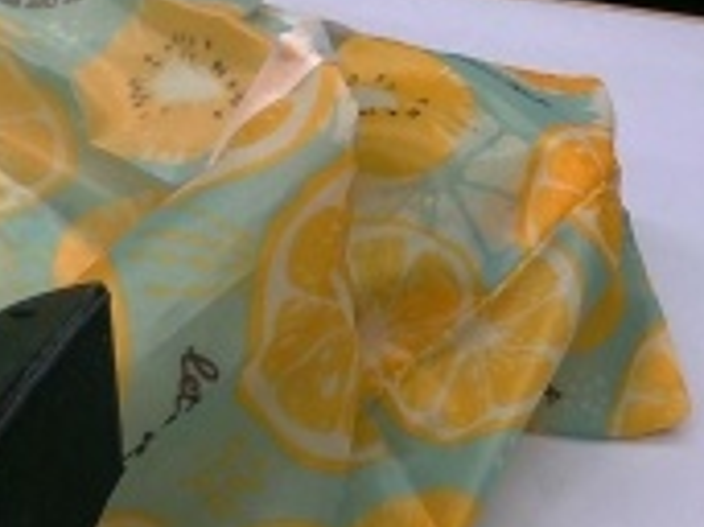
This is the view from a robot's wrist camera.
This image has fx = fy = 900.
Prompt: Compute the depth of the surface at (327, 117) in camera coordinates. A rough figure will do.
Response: 14 cm

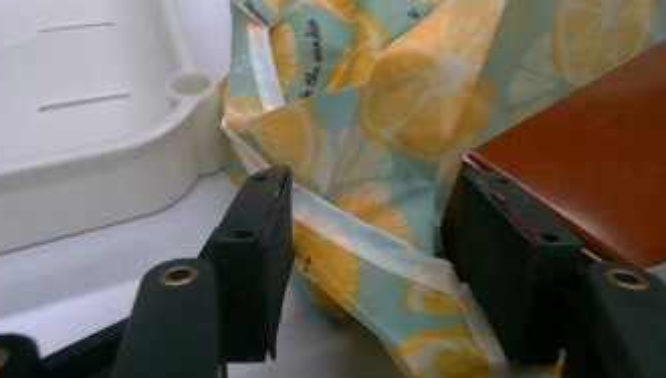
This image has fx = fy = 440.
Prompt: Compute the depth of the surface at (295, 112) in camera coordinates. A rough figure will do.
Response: 10 cm

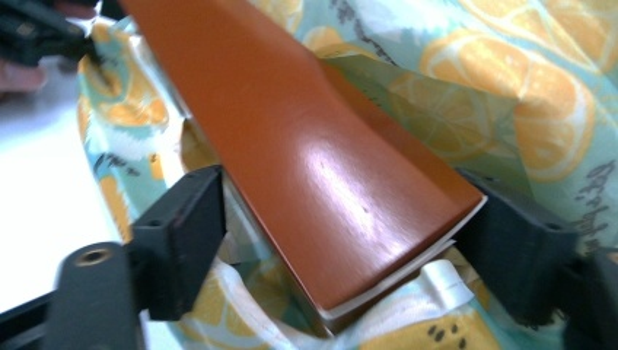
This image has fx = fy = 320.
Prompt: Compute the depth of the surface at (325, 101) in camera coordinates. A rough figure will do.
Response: 10 cm

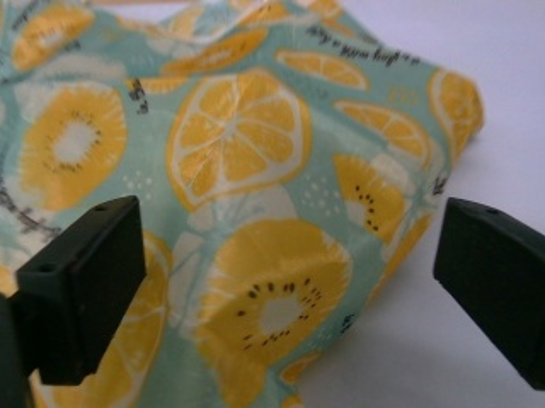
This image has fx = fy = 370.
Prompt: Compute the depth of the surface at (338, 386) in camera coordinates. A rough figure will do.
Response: 13 cm

